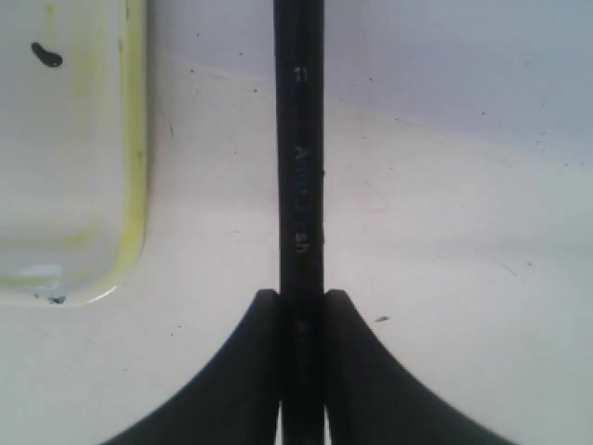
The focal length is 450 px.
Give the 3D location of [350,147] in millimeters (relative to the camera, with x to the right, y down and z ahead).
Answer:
(19, -19, 160)

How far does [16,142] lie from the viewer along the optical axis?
158 millimetres

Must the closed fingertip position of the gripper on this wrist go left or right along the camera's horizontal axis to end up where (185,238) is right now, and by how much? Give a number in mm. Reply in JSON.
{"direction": "left", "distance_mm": 42}

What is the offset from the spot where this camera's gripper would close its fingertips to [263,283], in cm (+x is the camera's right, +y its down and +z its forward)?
(-1.4, -0.1, 5.5)

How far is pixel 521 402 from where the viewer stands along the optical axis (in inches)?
7.48

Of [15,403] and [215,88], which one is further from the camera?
[15,403]

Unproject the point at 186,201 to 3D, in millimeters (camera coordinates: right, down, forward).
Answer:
(-39, 0, 165)

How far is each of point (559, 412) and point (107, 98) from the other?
0.214 meters

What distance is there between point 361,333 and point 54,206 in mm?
125

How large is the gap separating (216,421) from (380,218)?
114 millimetres

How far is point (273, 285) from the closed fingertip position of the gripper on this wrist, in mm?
56

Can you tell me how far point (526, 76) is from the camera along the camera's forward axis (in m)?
0.153

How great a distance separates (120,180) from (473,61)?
0.415 ft

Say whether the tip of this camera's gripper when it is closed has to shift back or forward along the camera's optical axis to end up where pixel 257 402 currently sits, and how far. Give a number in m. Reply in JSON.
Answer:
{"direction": "back", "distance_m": 0.049}

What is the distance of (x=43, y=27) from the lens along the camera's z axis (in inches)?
5.78

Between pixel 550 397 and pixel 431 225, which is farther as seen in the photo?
pixel 550 397

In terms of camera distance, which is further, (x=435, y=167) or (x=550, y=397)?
(x=550, y=397)

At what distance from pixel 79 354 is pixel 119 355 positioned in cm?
1.6

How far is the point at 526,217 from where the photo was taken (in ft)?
0.549

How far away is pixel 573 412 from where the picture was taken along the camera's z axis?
7.53 inches

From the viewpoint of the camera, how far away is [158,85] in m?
0.154

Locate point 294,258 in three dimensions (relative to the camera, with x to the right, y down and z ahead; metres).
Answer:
(0.000, 0.013, 0.106)

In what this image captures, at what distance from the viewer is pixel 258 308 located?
0.105 metres

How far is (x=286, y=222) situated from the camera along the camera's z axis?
0.108m
